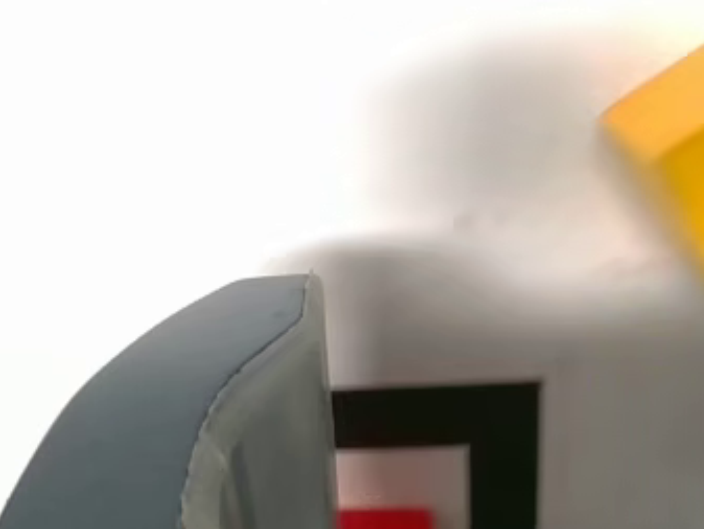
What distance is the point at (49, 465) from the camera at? around 8.2 centimeters
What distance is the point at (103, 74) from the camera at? around 17.5 centimeters
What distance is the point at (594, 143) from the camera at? around 17.5 centimeters
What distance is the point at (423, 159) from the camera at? around 17.8 centimeters
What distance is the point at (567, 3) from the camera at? around 16.6 centimeters
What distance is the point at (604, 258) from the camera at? around 18.3 centimeters
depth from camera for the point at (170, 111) around 17.7 centimeters
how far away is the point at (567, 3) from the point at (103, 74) around 9.5 centimeters
